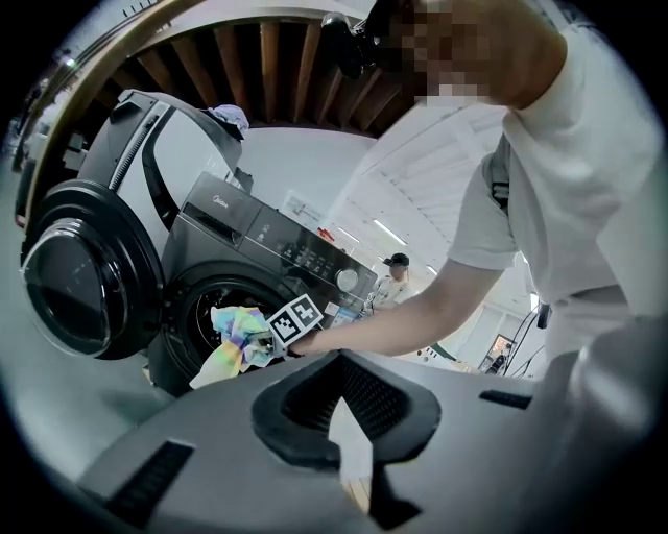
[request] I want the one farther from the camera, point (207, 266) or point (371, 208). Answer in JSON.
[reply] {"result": "point (371, 208)"}
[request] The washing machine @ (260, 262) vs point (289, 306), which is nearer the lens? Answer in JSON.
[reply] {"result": "point (289, 306)"}
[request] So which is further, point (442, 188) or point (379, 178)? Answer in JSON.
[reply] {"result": "point (379, 178)"}
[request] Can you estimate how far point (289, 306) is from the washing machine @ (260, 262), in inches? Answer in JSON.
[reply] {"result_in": 6.0}
